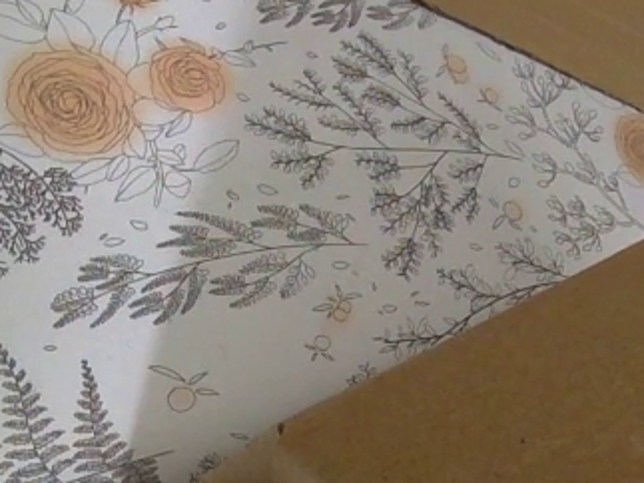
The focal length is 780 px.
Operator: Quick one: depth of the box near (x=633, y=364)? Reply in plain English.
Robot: Close to 11.0 centimetres.
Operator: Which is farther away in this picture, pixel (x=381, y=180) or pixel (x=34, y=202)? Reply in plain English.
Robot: It's pixel (x=381, y=180).
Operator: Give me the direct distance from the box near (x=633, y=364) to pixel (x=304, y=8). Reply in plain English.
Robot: Best guess: 24.2 centimetres.
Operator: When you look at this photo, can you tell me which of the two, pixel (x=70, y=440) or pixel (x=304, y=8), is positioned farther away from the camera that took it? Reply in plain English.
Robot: Pixel (x=304, y=8) is further.
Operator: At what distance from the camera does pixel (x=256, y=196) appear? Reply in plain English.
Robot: Looks like 27.8 centimetres.
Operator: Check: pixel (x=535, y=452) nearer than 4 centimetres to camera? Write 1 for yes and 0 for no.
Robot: 0
